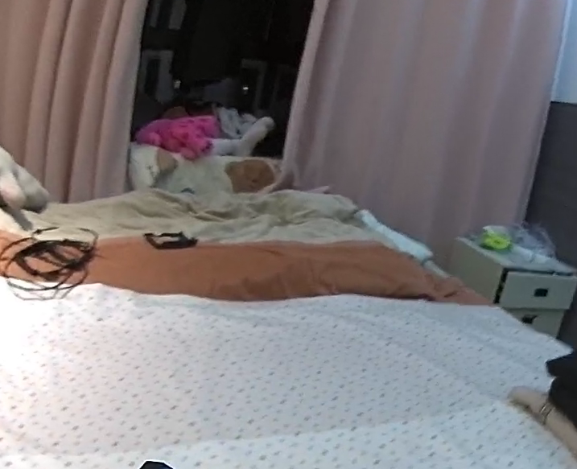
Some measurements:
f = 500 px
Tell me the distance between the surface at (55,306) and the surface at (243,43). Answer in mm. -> 1545 mm
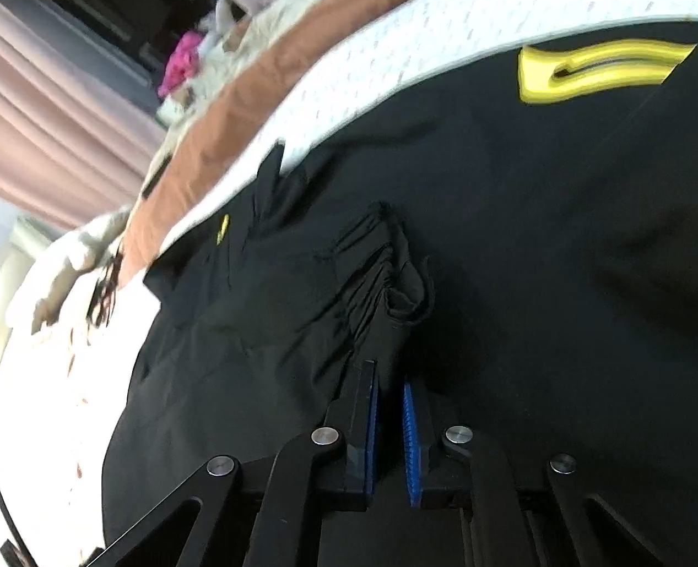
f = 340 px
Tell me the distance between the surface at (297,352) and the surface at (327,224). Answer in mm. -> 75 mm
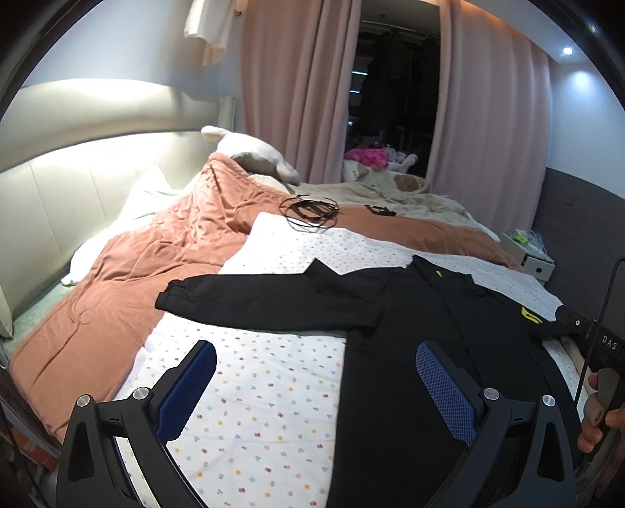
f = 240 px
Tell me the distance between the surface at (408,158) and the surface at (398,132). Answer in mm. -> 529 mm
